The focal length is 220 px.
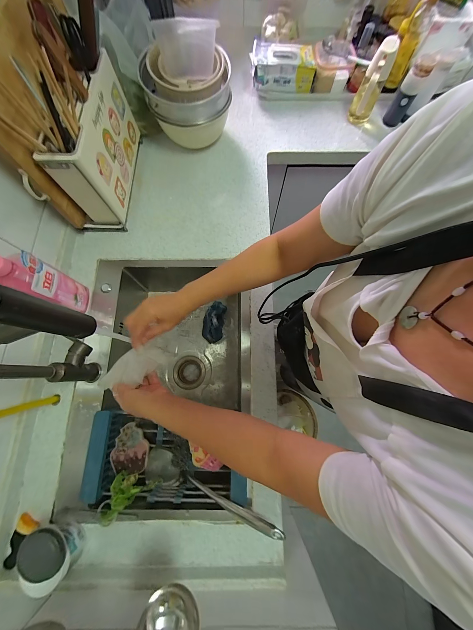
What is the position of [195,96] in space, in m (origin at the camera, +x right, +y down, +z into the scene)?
(-0.111, -0.590, 0.592)

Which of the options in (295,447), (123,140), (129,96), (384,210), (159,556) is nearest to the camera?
(384,210)

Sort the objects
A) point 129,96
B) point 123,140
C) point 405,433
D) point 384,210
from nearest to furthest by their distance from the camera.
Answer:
point 405,433 < point 384,210 < point 123,140 < point 129,96

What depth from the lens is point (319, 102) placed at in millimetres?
829

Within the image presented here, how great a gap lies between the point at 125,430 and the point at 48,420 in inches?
7.21

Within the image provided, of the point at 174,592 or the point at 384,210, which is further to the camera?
the point at 174,592

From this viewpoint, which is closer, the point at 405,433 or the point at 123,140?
the point at 405,433

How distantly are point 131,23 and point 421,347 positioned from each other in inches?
42.95

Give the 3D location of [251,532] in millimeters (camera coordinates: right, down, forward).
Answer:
(33, 484, 488)

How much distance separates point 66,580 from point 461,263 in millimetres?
815

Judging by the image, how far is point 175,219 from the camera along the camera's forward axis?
0.695 m

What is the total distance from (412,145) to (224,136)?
2.629 ft

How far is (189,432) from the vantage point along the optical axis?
13.39 inches

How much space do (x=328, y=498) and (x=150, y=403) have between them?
0.937 ft

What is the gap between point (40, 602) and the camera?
408mm

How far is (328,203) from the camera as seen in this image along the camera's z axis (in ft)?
0.900

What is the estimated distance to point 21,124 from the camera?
43.7 centimetres

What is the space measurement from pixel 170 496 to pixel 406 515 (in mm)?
546

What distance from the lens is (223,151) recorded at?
0.761 meters

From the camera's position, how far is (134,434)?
0.578 meters

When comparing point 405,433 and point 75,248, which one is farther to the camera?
point 75,248

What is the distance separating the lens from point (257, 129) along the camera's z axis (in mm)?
801

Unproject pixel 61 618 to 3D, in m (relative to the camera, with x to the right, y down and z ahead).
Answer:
(-0.307, 0.532, 0.386)
